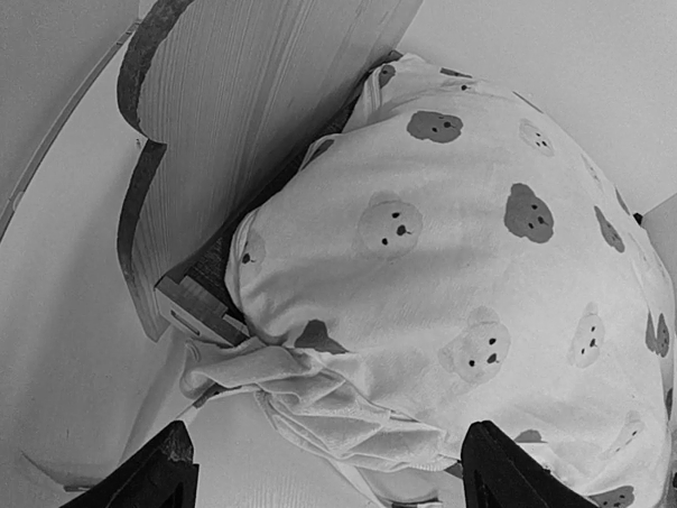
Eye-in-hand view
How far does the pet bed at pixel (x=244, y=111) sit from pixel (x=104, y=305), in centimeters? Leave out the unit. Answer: 20.9
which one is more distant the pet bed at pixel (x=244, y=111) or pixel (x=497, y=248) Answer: pixel (x=497, y=248)
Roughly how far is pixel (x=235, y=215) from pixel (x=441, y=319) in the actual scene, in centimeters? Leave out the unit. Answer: 15.4
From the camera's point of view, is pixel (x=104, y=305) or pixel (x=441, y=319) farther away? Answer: pixel (x=104, y=305)
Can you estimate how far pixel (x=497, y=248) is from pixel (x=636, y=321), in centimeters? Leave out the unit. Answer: 12.7
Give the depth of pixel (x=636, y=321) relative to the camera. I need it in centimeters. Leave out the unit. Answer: 19.7
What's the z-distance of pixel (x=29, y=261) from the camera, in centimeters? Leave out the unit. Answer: 25.1
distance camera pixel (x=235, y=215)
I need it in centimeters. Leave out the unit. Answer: 25.4
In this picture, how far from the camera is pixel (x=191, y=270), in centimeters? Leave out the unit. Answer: 22.3
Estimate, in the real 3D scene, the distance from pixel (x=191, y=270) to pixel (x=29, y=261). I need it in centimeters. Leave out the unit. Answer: 17.5
